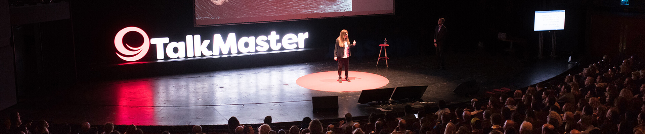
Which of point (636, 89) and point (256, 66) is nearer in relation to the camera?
point (636, 89)

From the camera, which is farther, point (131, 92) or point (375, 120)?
point (131, 92)

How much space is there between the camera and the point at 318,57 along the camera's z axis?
46.0 ft

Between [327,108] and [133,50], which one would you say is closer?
[327,108]

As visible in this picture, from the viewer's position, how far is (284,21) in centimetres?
1360

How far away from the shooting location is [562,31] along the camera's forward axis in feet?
47.3

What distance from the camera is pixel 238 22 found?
507 inches

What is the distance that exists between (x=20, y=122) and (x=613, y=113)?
735 centimetres

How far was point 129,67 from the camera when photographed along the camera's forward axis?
11359 millimetres

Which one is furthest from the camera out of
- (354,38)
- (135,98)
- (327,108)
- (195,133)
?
(354,38)

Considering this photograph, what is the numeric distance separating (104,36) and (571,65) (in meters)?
11.8

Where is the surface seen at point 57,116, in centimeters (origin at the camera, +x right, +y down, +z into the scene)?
(-438, 82, 761)

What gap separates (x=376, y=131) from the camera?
5.03 metres

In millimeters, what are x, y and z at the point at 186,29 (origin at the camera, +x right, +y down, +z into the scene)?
(-3628, -1009, 12305)

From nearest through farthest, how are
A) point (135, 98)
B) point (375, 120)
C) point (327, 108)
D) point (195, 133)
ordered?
1. point (195, 133)
2. point (375, 120)
3. point (327, 108)
4. point (135, 98)

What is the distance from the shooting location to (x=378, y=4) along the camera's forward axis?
14.3 m

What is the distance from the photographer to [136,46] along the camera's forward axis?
11.7m

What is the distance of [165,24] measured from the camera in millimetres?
11945

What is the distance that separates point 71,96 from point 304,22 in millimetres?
6871

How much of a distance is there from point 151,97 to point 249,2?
4.68 metres

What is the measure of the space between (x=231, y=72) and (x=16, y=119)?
613 cm

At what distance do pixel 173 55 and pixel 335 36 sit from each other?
4.95 m

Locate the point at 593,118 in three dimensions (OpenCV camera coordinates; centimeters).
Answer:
(289, 55, 492)
